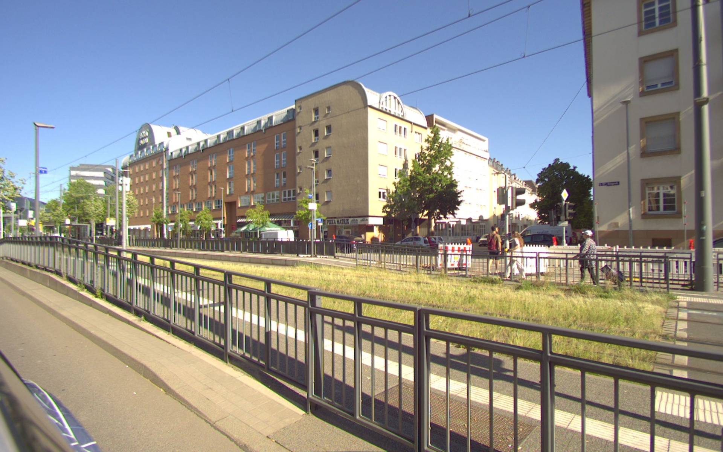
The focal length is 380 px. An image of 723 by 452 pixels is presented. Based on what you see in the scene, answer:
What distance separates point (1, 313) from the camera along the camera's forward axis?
23.7ft

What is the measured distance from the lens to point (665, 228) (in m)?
19.1

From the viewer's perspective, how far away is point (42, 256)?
10.7 m

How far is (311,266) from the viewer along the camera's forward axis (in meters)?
16.1

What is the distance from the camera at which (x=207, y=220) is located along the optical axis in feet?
187

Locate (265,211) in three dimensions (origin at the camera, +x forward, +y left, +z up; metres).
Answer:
(57.32, 13.77, 1.91)

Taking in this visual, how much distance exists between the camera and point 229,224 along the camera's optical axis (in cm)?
6627

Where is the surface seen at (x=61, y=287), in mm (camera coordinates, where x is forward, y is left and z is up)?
(8455, 6635, -1368)

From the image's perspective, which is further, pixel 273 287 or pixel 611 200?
pixel 611 200

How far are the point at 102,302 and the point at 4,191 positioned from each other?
2300 centimetres

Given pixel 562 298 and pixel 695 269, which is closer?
pixel 562 298

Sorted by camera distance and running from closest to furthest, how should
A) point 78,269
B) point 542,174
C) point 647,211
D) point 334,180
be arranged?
point 78,269, point 647,211, point 334,180, point 542,174

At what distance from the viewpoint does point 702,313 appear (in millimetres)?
6896

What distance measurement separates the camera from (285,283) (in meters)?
11.9

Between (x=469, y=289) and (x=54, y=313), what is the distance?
894cm

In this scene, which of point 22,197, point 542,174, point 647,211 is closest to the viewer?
point 647,211

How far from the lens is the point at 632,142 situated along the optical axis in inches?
788

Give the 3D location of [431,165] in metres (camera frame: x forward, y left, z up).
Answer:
(42.70, -8.63, 6.56)

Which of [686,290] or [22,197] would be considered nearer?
[686,290]

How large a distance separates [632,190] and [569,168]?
3733 centimetres

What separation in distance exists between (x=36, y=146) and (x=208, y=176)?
60040mm

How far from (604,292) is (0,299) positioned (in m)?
14.2

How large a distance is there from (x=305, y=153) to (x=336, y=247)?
3399 centimetres
